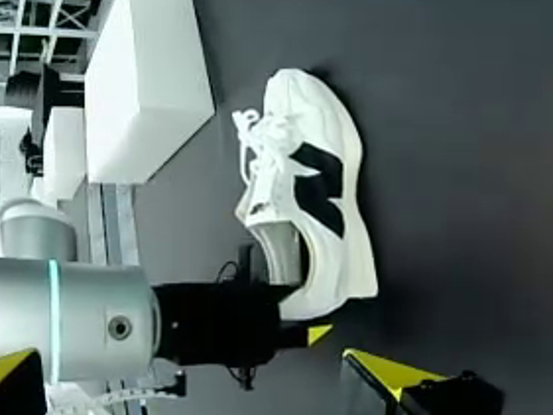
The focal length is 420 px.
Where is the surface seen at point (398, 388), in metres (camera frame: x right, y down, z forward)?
(0.029, 0.040, 0.084)

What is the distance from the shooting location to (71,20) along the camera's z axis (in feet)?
12.50

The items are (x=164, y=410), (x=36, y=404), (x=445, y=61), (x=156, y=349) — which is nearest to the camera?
(x=36, y=404)

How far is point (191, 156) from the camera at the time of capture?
77.3cm

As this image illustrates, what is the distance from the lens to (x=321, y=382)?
49.7 centimetres

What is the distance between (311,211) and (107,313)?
0.22 metres

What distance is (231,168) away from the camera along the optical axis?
26.18 inches

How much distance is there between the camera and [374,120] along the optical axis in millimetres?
432

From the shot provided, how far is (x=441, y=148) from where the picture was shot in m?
0.37

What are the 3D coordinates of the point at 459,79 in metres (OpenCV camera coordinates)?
(0.175, -0.115, 0.347)

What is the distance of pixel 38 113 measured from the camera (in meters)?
3.53

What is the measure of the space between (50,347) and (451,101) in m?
0.39

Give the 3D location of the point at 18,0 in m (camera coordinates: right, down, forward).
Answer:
(-2.292, -1.965, 2.934)

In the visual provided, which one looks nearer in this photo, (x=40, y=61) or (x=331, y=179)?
(x=331, y=179)

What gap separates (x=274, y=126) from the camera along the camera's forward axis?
17.37 inches

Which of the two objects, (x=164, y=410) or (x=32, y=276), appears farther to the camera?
(x=164, y=410)

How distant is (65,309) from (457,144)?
352 mm

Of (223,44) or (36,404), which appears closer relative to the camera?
(36,404)

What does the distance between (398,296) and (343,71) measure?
25.6 cm

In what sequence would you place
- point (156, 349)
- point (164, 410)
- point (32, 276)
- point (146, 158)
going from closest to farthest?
point (32, 276) → point (156, 349) → point (146, 158) → point (164, 410)

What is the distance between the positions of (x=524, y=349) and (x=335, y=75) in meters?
0.36

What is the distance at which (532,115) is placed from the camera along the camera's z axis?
0.29 m

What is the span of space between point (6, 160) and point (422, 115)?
15.619 ft
